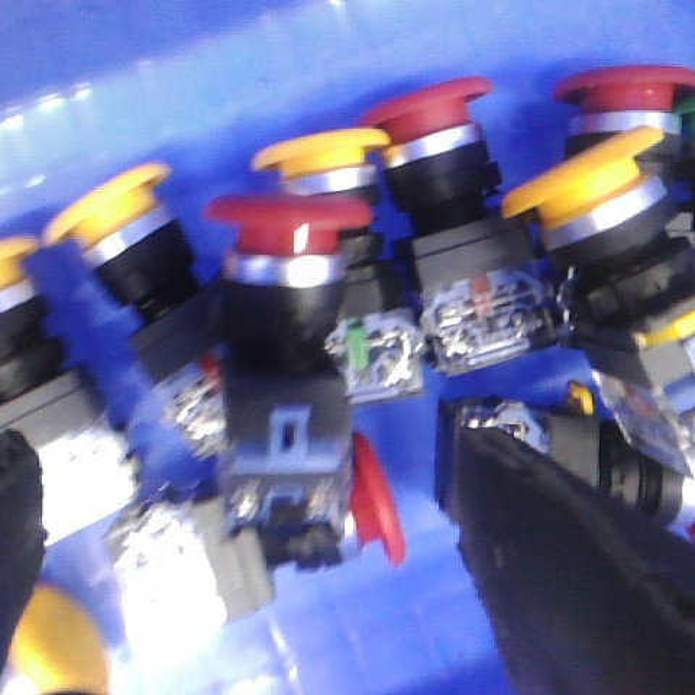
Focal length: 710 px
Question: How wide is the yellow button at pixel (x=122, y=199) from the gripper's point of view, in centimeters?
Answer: Probably around 1.2 cm.

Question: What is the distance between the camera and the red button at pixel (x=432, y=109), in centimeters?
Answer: It's roughly 18.5 cm from the lens.

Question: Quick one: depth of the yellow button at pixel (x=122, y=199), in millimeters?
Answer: 182 mm, roughly.

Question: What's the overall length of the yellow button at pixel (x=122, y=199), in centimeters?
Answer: It comes to about 3.6 cm.

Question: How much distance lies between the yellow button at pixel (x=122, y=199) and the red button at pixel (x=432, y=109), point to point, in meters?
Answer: 0.083 m or so.

